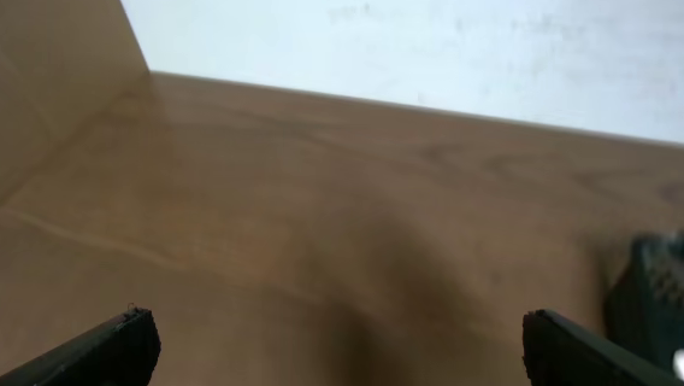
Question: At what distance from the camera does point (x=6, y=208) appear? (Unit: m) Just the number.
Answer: 0.480

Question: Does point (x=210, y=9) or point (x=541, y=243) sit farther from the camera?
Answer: point (x=210, y=9)

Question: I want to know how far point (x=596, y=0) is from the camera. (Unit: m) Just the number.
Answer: 0.441

